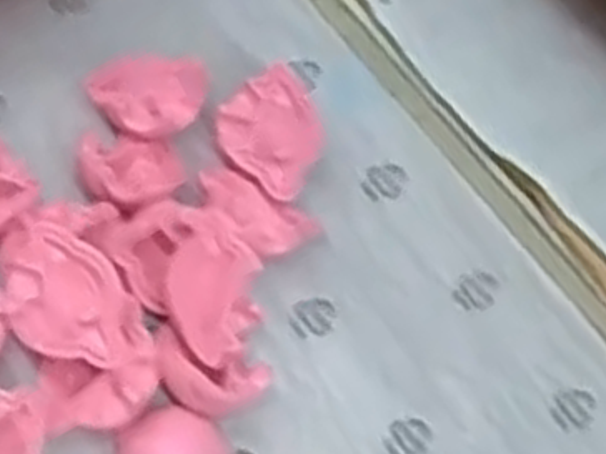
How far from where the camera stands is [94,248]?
1.012 feet

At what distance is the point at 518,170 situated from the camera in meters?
0.34

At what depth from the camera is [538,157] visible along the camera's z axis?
349mm

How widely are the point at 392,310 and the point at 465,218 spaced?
35 millimetres

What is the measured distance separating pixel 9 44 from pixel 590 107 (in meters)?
0.16

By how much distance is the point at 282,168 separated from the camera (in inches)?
13.43

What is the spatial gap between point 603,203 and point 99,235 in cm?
13.5

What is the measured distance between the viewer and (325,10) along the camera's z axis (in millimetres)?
371

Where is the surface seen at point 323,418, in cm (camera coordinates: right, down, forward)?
(0.5, 4.9, 32.7)

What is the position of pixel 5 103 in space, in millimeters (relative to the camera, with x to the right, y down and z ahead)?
(-81, -33, 333)

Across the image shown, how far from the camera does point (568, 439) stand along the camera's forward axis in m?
0.34

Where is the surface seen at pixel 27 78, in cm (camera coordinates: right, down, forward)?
(-7.6, -4.1, 33.9)

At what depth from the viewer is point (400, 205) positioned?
0.35 metres

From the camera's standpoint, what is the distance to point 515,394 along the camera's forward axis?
34.0 centimetres

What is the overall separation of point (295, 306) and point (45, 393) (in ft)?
0.24

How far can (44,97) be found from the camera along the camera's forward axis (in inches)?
13.30
